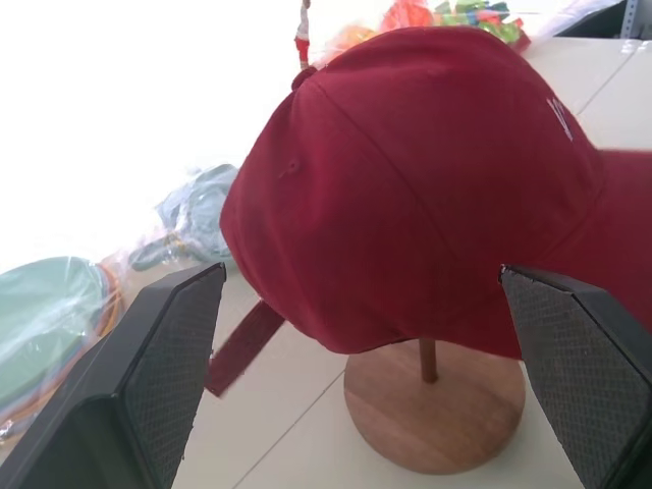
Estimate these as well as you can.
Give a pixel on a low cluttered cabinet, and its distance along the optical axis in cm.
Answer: I can't see the low cluttered cabinet here.
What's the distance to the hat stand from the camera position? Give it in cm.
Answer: 29.7cm
